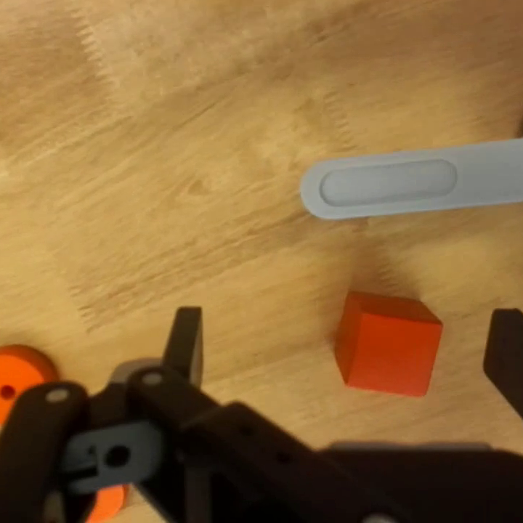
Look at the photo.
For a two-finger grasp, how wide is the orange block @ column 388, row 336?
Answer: 4.0 centimetres
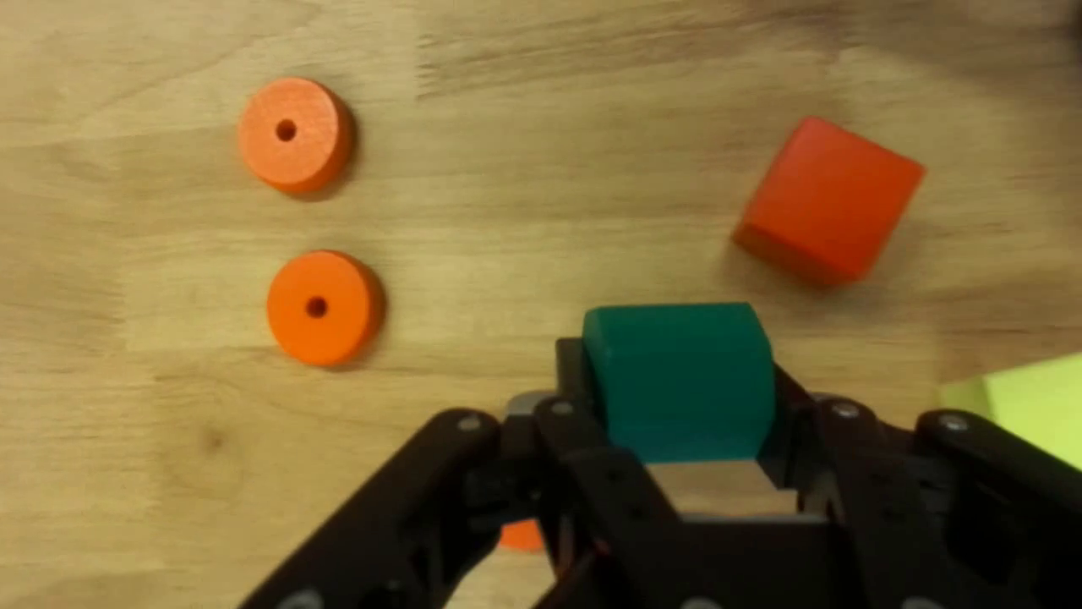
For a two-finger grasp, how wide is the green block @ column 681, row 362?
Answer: 3.8 centimetres
